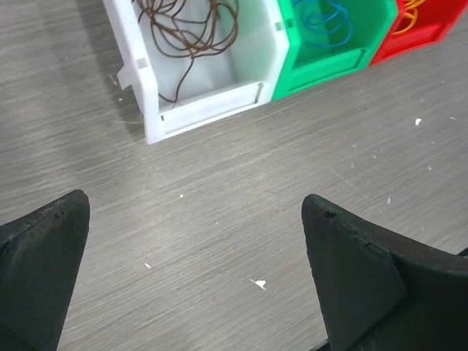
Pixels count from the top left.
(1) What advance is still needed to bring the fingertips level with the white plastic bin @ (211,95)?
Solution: 14.3 cm forward.
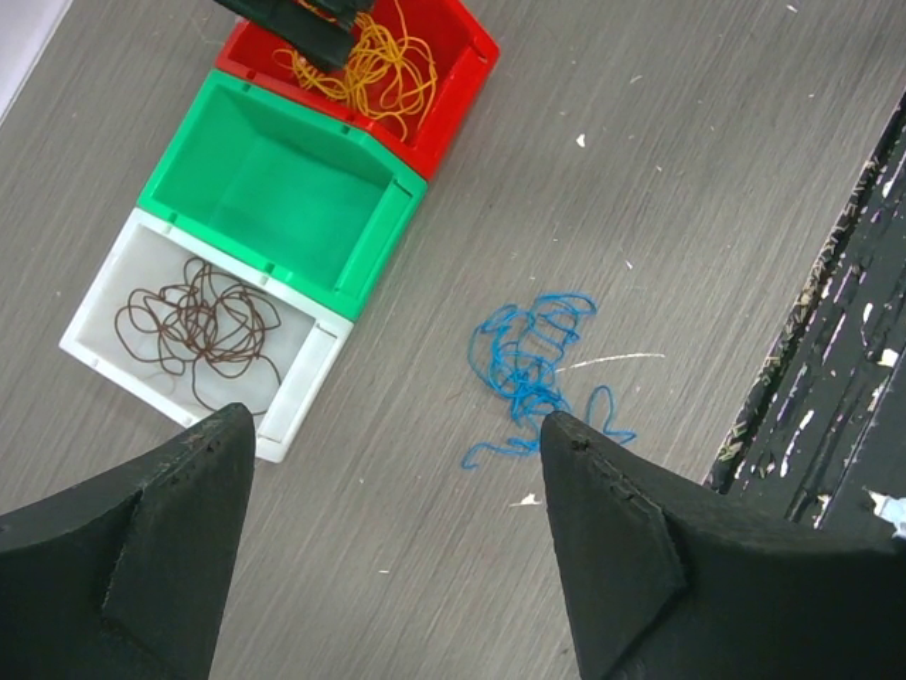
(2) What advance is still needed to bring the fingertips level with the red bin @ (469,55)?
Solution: 38.2 cm forward.
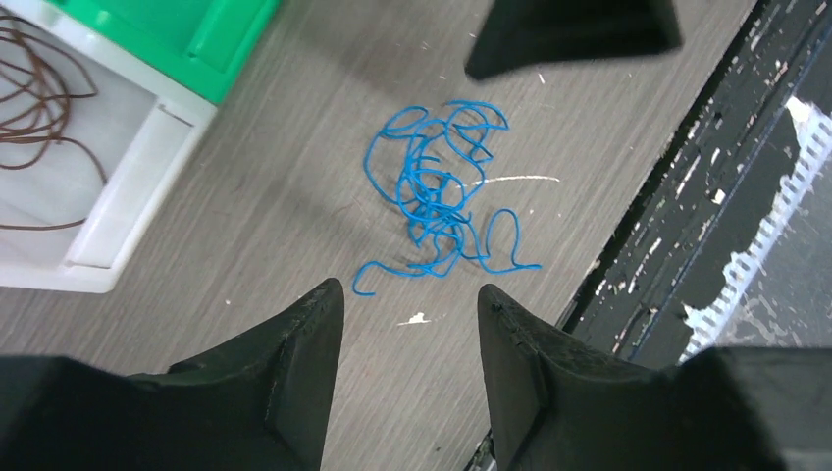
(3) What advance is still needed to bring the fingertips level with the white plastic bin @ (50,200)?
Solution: 9.0 cm forward.
